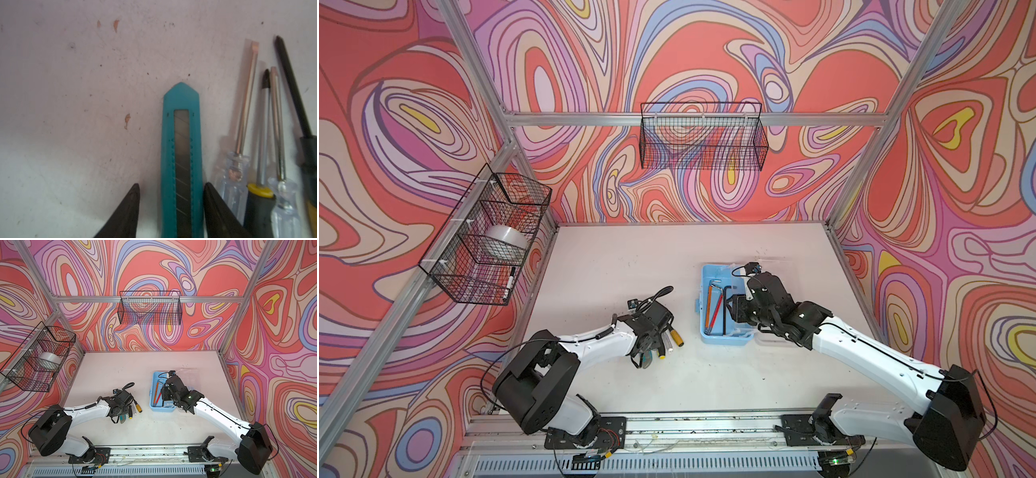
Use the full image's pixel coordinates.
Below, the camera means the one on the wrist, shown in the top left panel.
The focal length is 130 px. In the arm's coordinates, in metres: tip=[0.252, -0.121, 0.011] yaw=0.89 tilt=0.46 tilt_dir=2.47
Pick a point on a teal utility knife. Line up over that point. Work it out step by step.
Teal utility knife: pixel (181, 133)
Where the gripper would land: (169, 193)
Offset right in the picture: about 0.008 m
Offset up in the picture: about 0.040 m
Picture right, in the arm's axes = (cos(yaw), sin(yaw)) = (cos(0.89), sin(0.89)) = (0.629, 0.777)
Picture up, in the arm's axes = (-sin(yaw), cos(yaw)) = (-0.777, 0.629)
Move = offset right * picture right + offset up * picture up = 0.008 * (0.629, 0.777) + 0.040 * (-0.777, 0.629) = (-0.026, 0.031) m
Target = tip + move = (0.252, -0.121) + (-0.026, 0.031) = (0.226, -0.090) m
Length of the move = sqrt((-0.026)^2 + 0.031^2) = 0.040 m
Lined up already (within 0.02 m)? 0.040 >= 0.02, so no
